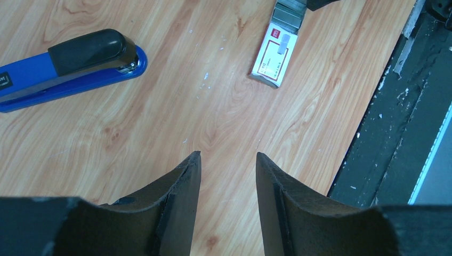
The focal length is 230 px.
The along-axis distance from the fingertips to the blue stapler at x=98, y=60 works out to 8.7 cm.
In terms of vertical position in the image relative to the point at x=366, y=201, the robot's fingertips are further up.
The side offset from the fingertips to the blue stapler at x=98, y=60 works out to 11.1 cm left.
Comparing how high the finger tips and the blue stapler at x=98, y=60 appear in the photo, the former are lower.
